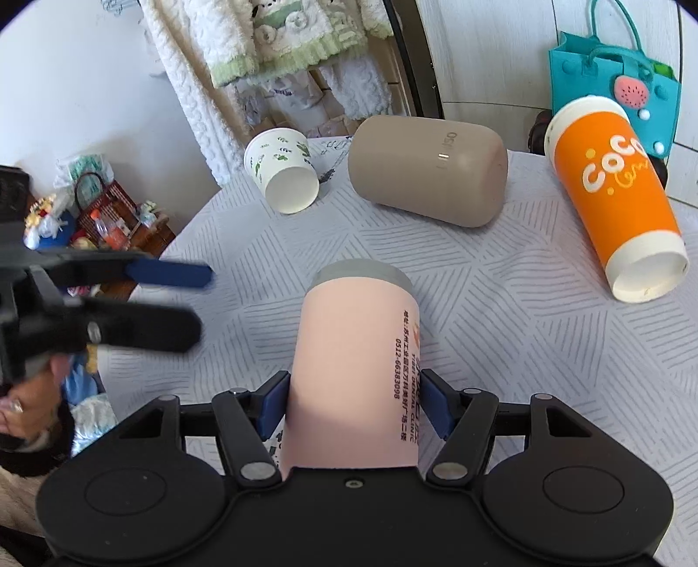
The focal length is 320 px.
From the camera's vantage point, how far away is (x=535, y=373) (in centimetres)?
15.5

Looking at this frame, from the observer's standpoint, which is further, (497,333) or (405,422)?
(497,333)

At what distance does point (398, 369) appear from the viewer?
0.402ft

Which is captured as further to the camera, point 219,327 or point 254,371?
point 219,327

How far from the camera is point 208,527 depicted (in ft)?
0.130

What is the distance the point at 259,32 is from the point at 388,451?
754 mm

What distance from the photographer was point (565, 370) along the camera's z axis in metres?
0.149

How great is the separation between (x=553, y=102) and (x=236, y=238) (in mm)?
676

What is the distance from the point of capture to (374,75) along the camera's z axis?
0.812m

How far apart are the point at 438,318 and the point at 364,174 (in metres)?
0.119

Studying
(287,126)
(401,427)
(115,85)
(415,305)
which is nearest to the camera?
(401,427)

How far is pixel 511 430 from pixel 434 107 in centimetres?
122.9

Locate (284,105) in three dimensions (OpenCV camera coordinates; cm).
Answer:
(-27.7, -82.4, 115.0)

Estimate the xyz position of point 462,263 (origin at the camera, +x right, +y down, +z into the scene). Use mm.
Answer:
(76, -27, 212)

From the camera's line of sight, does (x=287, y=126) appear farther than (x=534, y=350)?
Yes

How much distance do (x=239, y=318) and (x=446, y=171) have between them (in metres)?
0.184

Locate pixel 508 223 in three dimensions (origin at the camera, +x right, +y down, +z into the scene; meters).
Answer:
(0.118, -0.061, 0.219)

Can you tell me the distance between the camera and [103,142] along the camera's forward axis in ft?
2.822

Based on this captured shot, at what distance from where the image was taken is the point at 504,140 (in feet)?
2.582

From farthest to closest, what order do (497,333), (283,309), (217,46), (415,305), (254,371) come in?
(217,46) > (283,309) > (254,371) > (497,333) > (415,305)

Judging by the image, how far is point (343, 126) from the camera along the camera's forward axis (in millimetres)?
946

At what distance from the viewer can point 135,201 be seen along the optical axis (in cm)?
107.0

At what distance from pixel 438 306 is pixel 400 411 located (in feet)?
0.327
